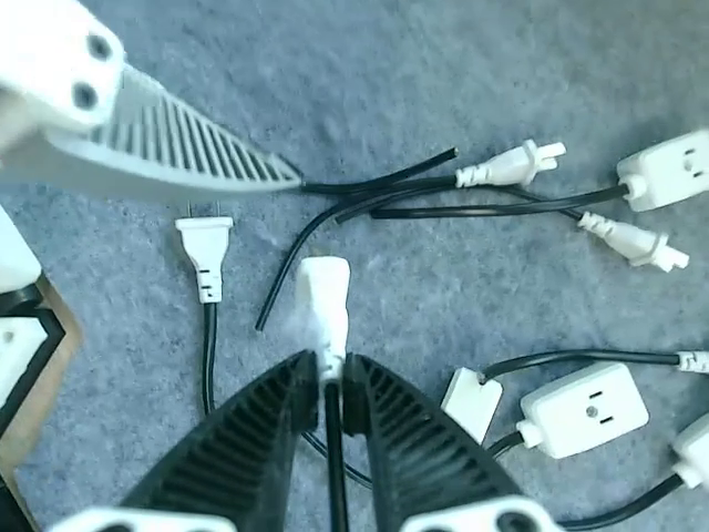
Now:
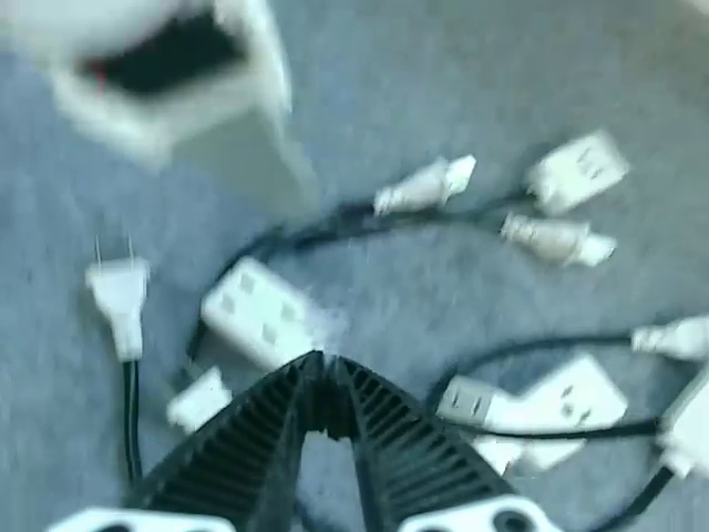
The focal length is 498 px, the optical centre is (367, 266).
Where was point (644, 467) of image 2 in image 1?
[656, 470]
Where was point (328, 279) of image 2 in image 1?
[396, 252]
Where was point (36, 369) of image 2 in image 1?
[129, 301]
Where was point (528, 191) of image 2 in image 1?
[617, 187]
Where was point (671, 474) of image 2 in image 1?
[682, 482]
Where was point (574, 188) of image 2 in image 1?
[666, 194]
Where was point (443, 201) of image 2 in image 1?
[528, 179]
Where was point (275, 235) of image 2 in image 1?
[352, 199]
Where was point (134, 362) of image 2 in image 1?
[214, 306]
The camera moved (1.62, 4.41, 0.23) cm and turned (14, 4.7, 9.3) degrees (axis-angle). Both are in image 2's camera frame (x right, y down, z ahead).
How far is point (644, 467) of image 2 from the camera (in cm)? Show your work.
In image 1: (656, 470)
Lens distortion: small
Without the rotation = (656, 470) rotated by (-14, -4.7, -9.3) degrees = (677, 562)
Parallax in y = 562 - 467 = 95 px
Pixels from centre = 562 - 266 = 296 px
Depth = (focal length × move down - pixels from centre × move ahead) / parallax = (498 × 4.41 - 296 × 0.23) / 95 = (2196.18 - 68.08) / 95 = 2128.1 / 95 = 22.4 cm
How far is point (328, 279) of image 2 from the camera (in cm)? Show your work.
In image 1: (396, 252)
Lens distortion: small
Without the rotation = (396, 252) rotated by (-14, -4.7, -9.3) degrees = (363, 374)
Parallax in y = 374 - 279 = 95 px
Pixels from centre = 374 - 266 = 108 px
Depth = (focal length × move down - pixels from centre × move ahead) / parallax = (498 × 4.41 - 108 × 0.23) / 95 = (2196.18 - 24.84) / 95 = 2171.34 / 95 = 22.9 cm
